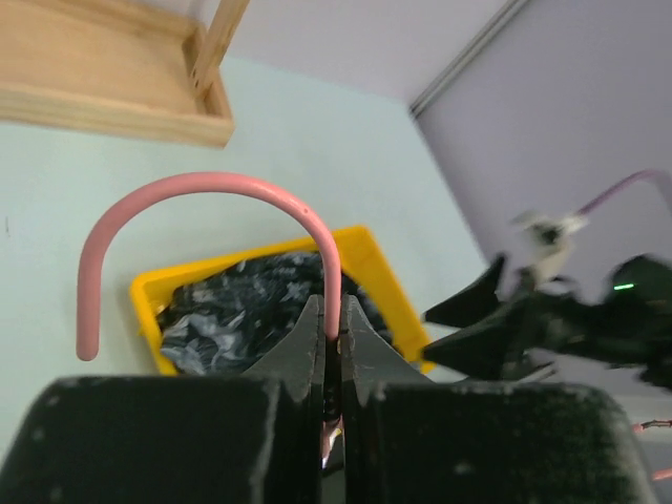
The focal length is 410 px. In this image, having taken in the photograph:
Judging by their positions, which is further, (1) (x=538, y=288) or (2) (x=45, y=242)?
(2) (x=45, y=242)

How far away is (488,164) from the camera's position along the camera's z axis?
1.005 metres

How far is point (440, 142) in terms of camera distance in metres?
1.101

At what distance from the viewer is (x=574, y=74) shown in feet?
2.810

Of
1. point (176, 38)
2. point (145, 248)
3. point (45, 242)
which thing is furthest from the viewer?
point (176, 38)

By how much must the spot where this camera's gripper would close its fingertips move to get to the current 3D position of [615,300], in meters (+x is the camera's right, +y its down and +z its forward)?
(0.248, 0.023, 0.213)

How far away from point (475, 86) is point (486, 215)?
32.5 cm

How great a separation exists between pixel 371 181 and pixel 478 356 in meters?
0.528

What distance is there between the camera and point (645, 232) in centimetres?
78.8

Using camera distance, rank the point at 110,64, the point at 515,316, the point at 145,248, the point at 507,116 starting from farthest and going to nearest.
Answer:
1. the point at 507,116
2. the point at 110,64
3. the point at 145,248
4. the point at 515,316

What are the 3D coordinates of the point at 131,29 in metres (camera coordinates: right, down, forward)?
(-0.337, -0.365, 0.658)

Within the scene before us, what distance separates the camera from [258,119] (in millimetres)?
746

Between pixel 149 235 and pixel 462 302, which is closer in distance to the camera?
pixel 462 302

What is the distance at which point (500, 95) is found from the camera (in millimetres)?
975

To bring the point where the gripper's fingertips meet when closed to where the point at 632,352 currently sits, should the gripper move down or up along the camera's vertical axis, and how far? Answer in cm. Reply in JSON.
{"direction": "down", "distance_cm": 7.2}

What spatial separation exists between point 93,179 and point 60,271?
0.135 m

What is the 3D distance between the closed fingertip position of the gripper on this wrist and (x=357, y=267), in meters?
0.533

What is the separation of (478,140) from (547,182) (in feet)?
0.675

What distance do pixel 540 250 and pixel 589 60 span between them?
0.673m

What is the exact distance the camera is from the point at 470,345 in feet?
1.277

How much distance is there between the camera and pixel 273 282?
520mm

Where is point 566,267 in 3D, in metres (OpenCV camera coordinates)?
(0.497, 0.026, 0.893)

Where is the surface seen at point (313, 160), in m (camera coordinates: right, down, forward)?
(-0.050, -0.180, 0.777)

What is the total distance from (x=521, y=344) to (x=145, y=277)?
380 millimetres

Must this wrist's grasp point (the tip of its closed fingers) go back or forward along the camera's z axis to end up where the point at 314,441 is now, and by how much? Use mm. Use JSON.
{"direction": "back", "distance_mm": 94}

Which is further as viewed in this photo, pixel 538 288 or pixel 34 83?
pixel 34 83

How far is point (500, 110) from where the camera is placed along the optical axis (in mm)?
977
